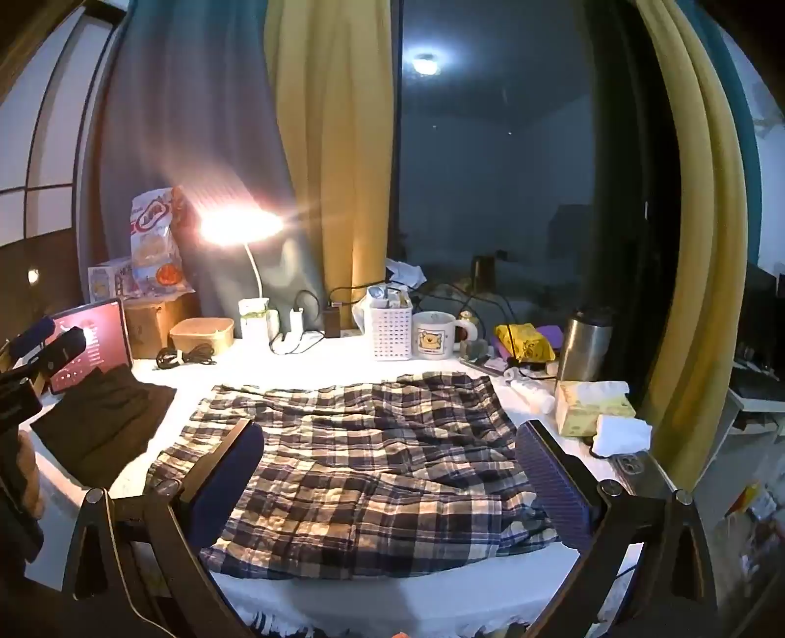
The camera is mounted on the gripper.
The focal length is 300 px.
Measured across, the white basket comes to 3.5 inches.
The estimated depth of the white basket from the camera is 23.9 inches.
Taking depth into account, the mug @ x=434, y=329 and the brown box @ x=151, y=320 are 25.3 inches apart.
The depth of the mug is 24.2 inches.
